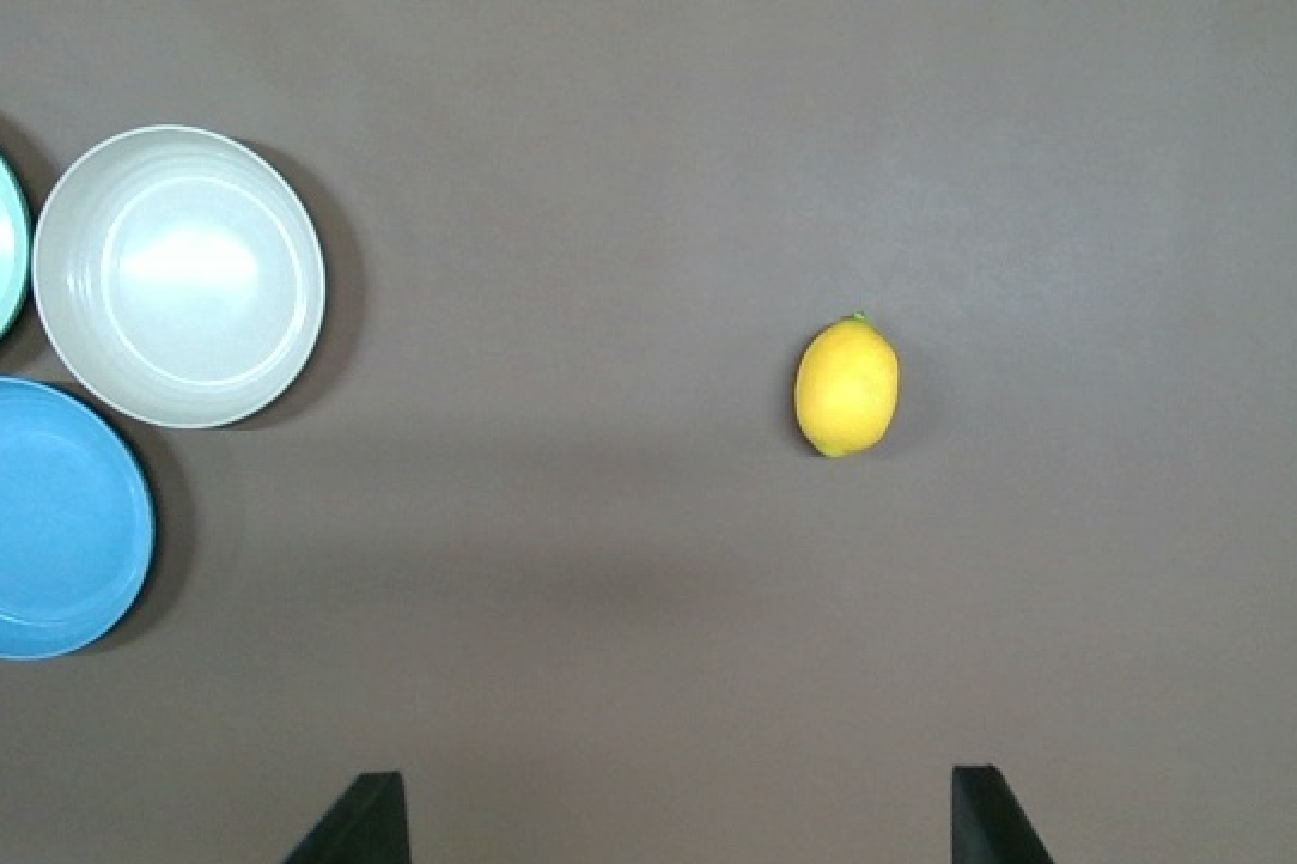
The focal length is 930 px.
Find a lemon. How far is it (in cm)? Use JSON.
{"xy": [845, 388], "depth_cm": 56.8}
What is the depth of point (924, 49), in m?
0.600
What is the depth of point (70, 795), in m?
0.682
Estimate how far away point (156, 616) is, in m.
0.664
